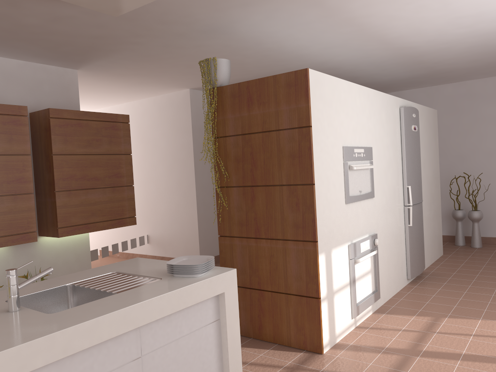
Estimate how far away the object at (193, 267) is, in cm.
226.0
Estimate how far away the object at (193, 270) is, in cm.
226.1
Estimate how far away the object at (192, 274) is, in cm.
226.1
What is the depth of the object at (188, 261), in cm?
225.9
